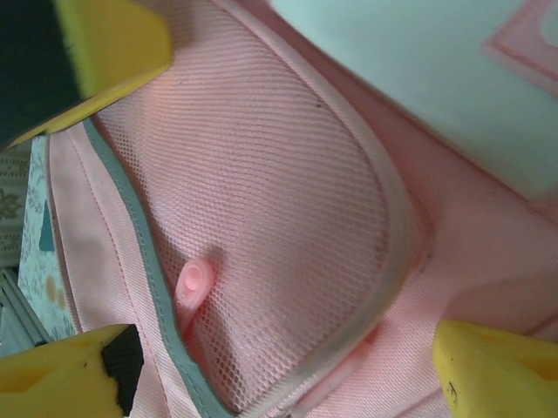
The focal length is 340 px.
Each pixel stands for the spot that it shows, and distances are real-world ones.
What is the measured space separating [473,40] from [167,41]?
0.100m

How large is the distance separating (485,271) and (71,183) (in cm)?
19.3

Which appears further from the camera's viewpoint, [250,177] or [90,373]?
[250,177]

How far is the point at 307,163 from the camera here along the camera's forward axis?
0.325 ft

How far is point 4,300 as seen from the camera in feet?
2.039

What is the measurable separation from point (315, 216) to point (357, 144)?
23mm

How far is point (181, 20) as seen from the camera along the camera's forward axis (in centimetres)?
13.0

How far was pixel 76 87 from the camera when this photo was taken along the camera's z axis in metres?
0.098

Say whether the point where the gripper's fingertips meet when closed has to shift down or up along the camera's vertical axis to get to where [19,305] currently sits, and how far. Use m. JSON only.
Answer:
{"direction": "down", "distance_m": 0.128}

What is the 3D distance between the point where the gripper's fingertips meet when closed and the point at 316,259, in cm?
2.3

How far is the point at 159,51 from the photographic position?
121mm

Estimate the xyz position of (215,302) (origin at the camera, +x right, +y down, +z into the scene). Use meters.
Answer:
(-0.022, 0.031, 0.113)

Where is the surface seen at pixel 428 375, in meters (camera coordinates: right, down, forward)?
(0.042, 0.047, 0.096)

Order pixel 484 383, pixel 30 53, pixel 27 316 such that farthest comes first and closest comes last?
pixel 27 316
pixel 30 53
pixel 484 383

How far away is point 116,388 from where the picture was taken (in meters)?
0.082

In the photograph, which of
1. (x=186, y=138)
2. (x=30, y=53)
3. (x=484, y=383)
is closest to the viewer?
(x=484, y=383)

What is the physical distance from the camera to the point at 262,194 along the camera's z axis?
0.108m

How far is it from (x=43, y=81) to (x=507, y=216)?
0.435 ft

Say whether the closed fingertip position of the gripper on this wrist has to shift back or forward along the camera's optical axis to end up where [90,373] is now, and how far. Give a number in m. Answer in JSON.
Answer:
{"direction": "back", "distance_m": 0.022}

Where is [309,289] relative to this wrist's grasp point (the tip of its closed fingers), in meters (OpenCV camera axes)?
(0.007, -0.013, 0.002)

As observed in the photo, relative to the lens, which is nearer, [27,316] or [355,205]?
[355,205]

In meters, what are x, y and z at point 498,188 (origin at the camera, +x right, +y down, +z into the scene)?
(0.058, -0.005, 0.090)

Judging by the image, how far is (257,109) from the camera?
0.110 m

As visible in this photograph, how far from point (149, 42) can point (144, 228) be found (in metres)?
0.069

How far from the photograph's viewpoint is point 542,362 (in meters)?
0.071

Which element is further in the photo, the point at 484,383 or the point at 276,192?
the point at 276,192

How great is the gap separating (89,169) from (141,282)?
7.1cm
